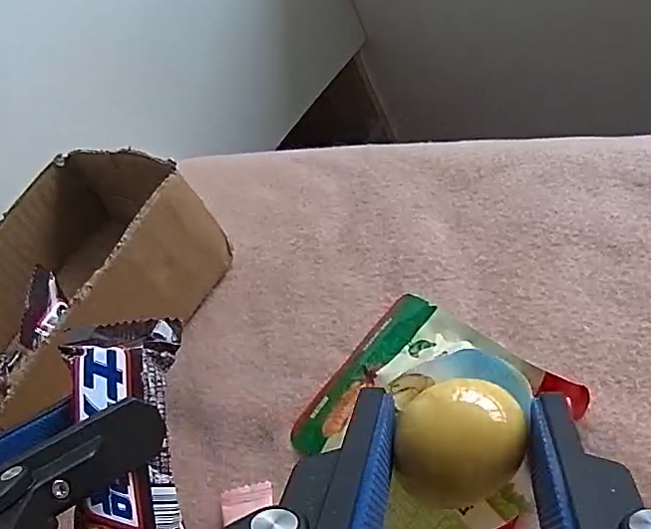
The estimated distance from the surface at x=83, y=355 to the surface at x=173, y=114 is 444 millimetres.
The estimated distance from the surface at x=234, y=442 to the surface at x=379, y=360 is 73 millimetres.
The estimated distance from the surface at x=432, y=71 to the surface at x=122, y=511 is 728 millimetres.
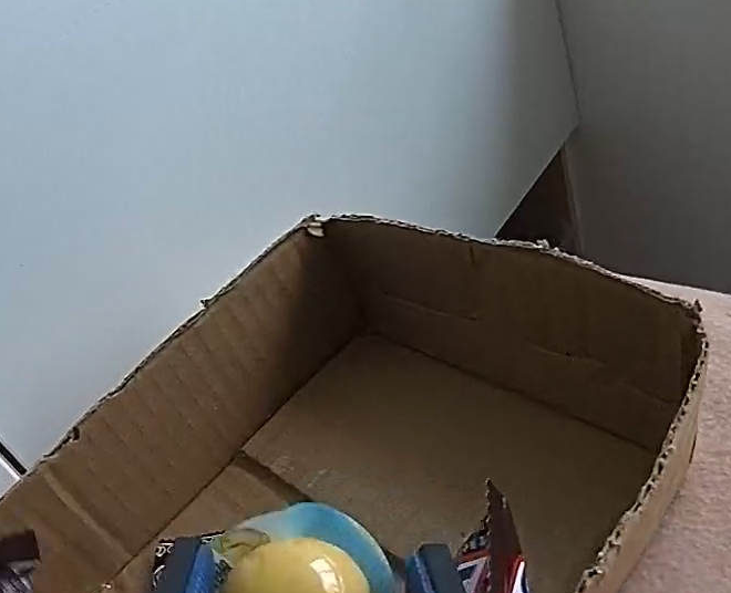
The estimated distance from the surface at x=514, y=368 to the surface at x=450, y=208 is 293 millimetres.
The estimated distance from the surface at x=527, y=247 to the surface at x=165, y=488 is 161 millimetres.
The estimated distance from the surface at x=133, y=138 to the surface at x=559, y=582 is 253 millimetres.
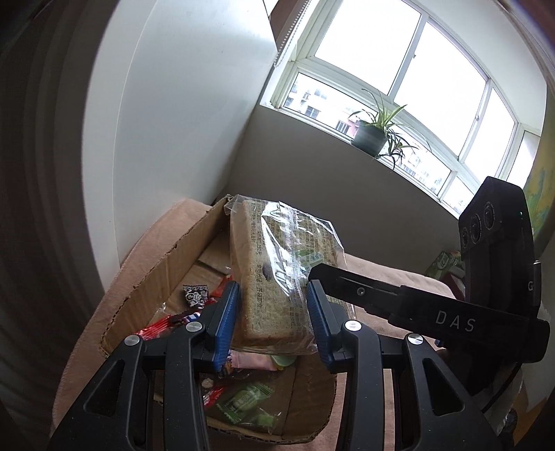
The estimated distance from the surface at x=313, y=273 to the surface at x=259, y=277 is 38 millimetres.
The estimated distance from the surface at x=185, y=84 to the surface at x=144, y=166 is 100 millimetres.
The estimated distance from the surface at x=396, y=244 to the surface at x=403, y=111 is 1056 millimetres.
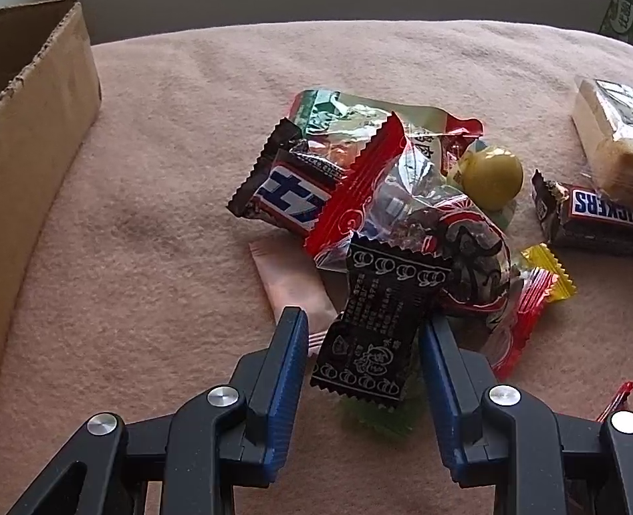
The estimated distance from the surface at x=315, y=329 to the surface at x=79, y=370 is 85 millimetres.
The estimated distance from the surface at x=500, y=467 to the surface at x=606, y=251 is 144 millimetres.
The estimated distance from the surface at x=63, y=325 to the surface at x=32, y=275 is 29 millimetres.
